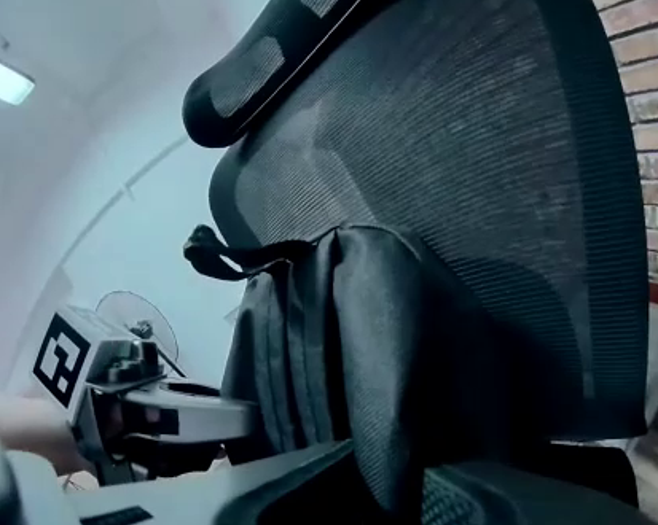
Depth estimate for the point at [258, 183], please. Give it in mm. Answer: 341 mm.
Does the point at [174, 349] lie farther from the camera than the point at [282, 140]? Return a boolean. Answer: True
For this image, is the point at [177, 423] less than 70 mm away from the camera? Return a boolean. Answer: False
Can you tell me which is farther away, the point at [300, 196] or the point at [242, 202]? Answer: The point at [242, 202].
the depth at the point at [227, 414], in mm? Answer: 147 mm.
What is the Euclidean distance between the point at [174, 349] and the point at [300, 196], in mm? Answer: 1965 mm.
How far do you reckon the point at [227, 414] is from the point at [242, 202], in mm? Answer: 307 mm.
